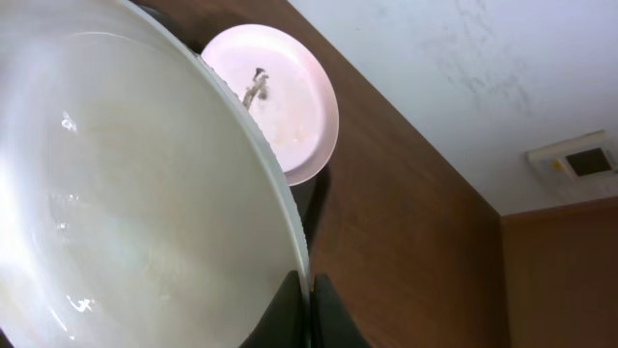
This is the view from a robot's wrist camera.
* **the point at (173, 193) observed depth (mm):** 114
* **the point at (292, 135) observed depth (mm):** 394
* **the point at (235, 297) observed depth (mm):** 112
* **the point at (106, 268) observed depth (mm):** 130
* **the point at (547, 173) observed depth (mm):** 643
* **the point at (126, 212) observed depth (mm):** 122
